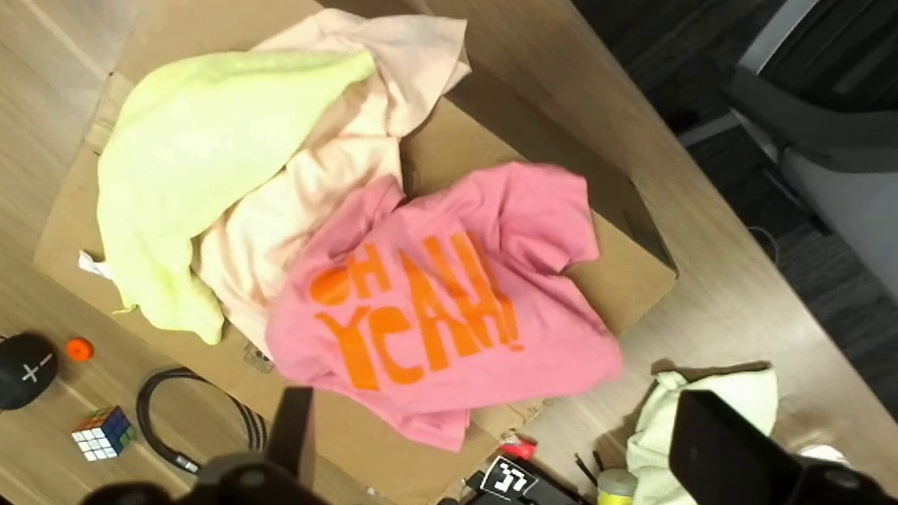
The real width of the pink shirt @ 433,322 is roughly 23.3 centimeters.
